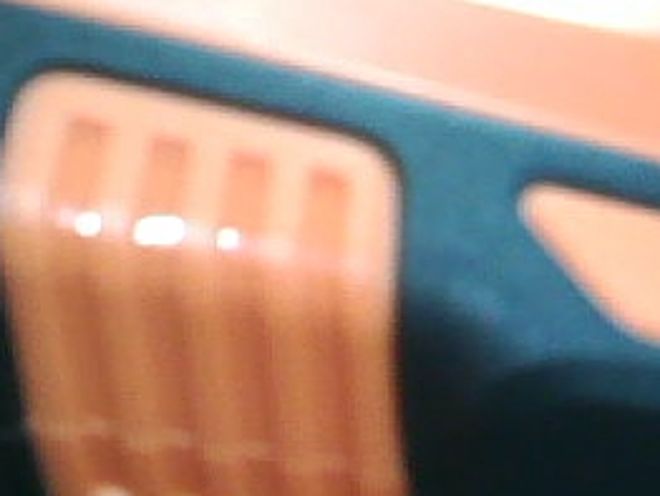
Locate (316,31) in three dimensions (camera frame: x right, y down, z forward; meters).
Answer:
(-0.001, -0.013, 0.072)

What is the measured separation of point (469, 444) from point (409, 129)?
0.017 m

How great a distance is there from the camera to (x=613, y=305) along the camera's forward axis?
61 mm

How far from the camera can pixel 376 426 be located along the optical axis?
0.065 metres

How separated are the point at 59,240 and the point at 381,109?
0.018 m

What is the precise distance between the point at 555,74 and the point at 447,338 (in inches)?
0.78

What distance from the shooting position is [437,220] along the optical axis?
6.4 cm

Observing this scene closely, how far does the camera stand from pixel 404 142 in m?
0.066

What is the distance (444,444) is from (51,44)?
0.096 feet

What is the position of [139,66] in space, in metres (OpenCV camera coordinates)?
(-0.010, -0.010, 0.066)

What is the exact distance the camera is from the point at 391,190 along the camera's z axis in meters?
0.065

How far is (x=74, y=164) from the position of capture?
63 mm

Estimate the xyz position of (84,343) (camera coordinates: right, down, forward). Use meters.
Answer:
(-0.012, 0.005, 0.064)

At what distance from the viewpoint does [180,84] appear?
2.62 inches

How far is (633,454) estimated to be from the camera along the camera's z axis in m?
0.060

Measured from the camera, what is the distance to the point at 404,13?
0.243 feet
